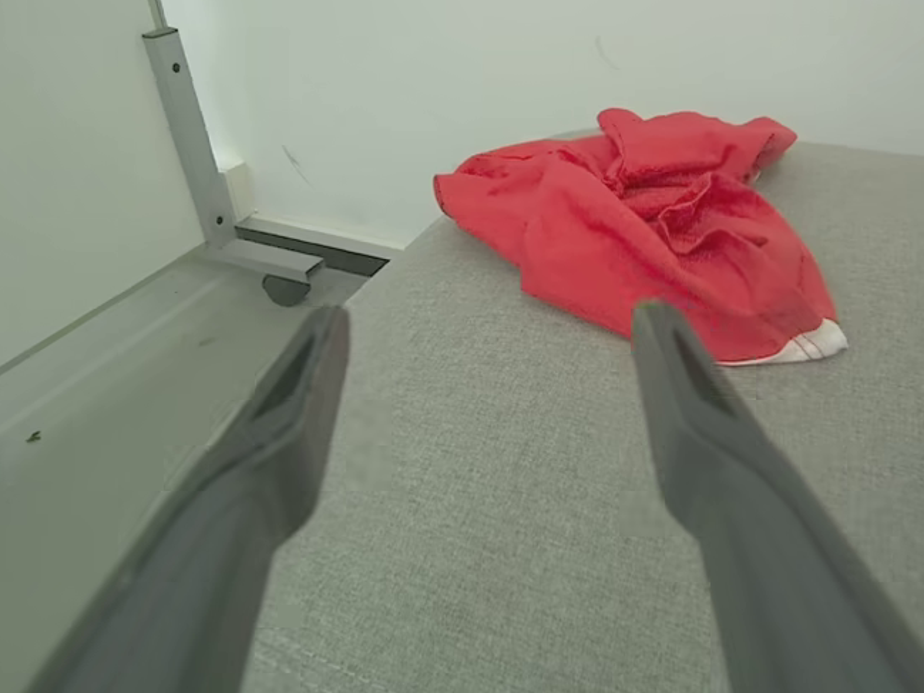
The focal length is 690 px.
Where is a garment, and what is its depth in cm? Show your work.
Location: (654, 225)
Edge pixels: (460, 228), (804, 242)
Size in the image = √((804 − 460)² + (242 − 228)²) = 344 px
Physical size ≈ 18.7 cm
Distance = focal length × physical size ÷ size in the image = 690 × 18.7 ÷ 344 = 37.5 cm
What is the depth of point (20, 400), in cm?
90.3
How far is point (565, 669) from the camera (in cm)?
23.0
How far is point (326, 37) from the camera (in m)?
0.88
